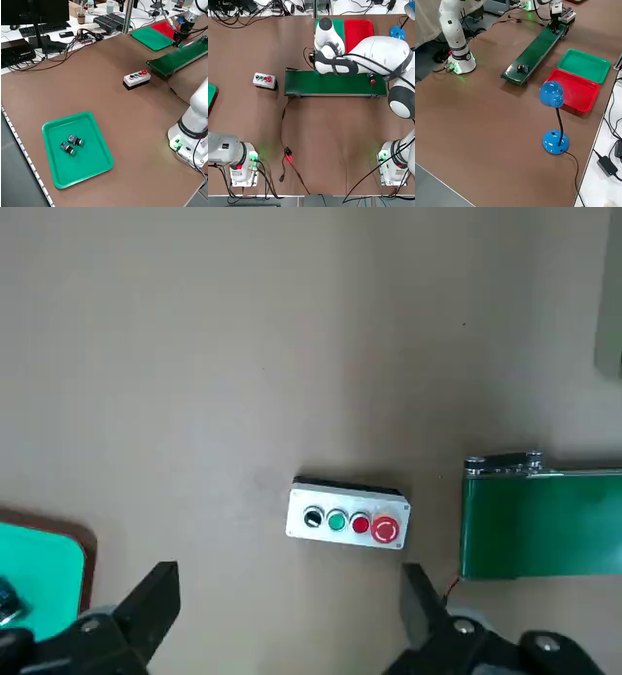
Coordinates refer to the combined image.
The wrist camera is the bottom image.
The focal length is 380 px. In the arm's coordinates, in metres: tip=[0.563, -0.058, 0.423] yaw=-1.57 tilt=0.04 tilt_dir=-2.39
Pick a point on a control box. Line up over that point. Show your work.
Control box: pixel (348, 513)
Spot straight below the gripper: (304, 435)
Offset right in the picture ≈ 0.061 m
Offset up in the picture ≈ -0.101 m
Picture right, in the arm's axes = (cos(yaw), sin(yaw)) = (cos(-1.57), sin(-1.57)) = (0.001, -1.000)
Picture up, in the arm's axes = (-sin(yaw), cos(yaw)) = (1.000, 0.001)
Move = offset right * picture right + offset up * picture up = 0.061 * (0.001, -1.000) + (-0.101) * (1.000, 0.001) = (-0.101, -0.061) m
New position = tip + move = (0.563, -0.058) + (-0.101, -0.061) = (0.462, -0.119) m
Length of the move = sqrt((-0.101)^2 + (-0.061)^2) = 0.118 m
Already lined up (within 0.02 m)? 0.118 >= 0.02, so no
